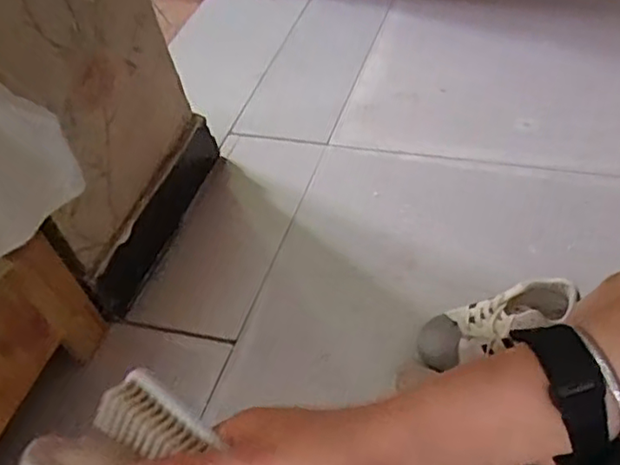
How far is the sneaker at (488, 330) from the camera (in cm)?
96.2
